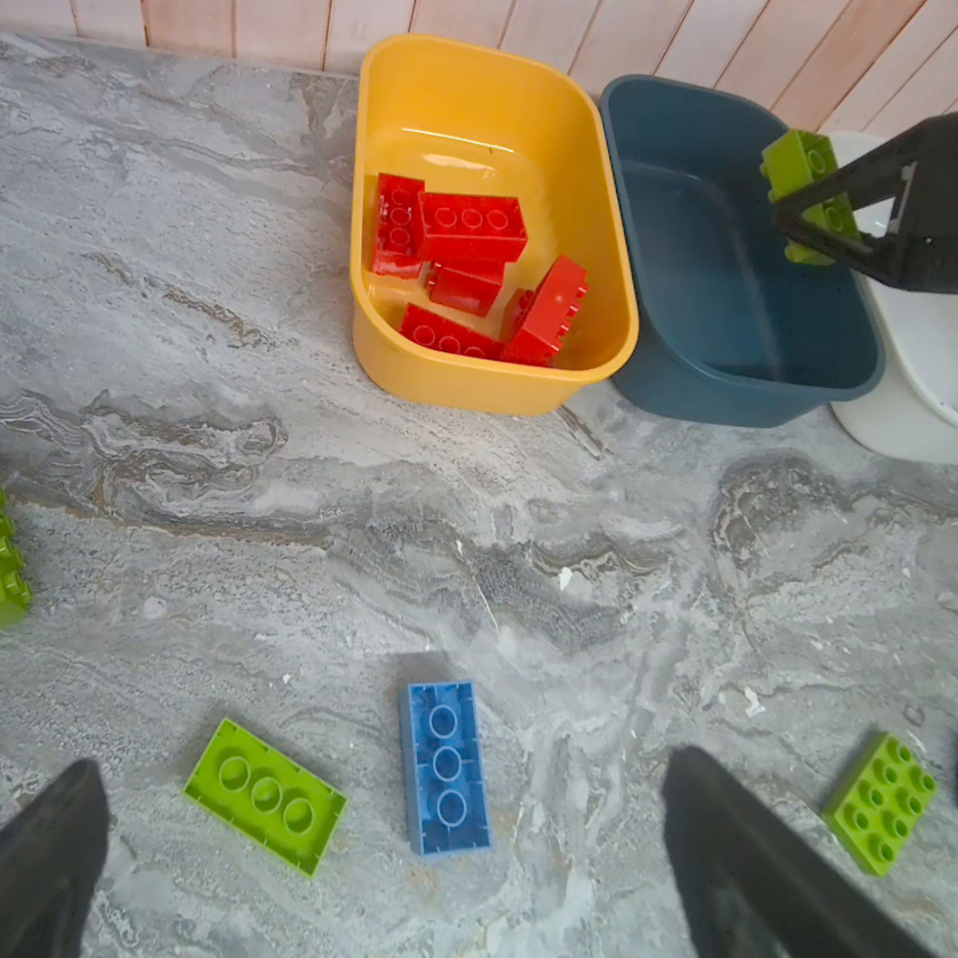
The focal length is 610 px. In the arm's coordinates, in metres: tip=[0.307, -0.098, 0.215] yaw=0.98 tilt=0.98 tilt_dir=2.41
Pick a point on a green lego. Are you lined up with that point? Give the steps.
Green lego: pixel (263, 791)
Going straight down, the gripper lands at: (300, 783)
Gap right in the picture ~ -0.015 m
Gap up in the picture ~ -0.003 m
Picture right, in the arm's axes = (cos(yaw), sin(yaw)) = (cos(0.98), sin(0.98)) = (0.557, 0.830)
Picture up, in the arm's axes = (-sin(yaw), cos(yaw)) = (-0.830, 0.557)
Move = gap right * picture right + gap up * picture up = -0.015 * (0.557, 0.830) + (-0.003) * (-0.830, 0.557) = (-0.006, -0.014) m
Target = tip + move = (0.307, -0.098) + (-0.006, -0.014) = (0.301, -0.112) m
Length of the move = sqrt((-0.006)**2 + (-0.014)**2) = 0.015 m
Lined up (within 0.02 m)? 0.015 < 0.02, so yes
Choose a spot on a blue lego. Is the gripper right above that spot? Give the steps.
Blue lego: pixel (441, 764)
Going straight down, the gripper lands at: (300, 783)
Gap right in the picture ~ 0.062 m
Gap up in the picture ~ 0.007 m
Picture right, in the arm's axes = (cos(yaw), sin(yaw)) = (cos(0.98), sin(0.98)) = (0.557, 0.830)
Picture up, in the arm's axes = (-sin(yaw), cos(yaw)) = (-0.830, 0.557)
Move = gap right * picture right + gap up * picture up = 0.062 * (0.557, 0.830) + 0.007 * (-0.830, 0.557) = (0.029, 0.055) m
Target = tip + move = (0.307, -0.098) + (0.029, 0.055) = (0.336, -0.043) m
Length of the move = sqrt(0.029**2 + 0.055**2) = 0.062 m
Lined up (within 0.02 m)? 0.062 >= 0.02, so no
